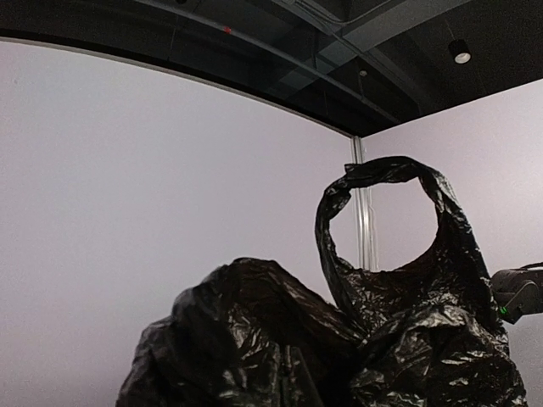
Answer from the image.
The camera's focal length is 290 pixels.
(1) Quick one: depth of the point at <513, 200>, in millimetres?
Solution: 572
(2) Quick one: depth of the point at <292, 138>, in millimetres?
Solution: 808
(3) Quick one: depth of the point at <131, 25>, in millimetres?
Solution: 2304
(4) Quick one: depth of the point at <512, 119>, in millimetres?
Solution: 576
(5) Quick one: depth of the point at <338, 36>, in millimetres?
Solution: 2144
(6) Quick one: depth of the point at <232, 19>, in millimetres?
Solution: 2466
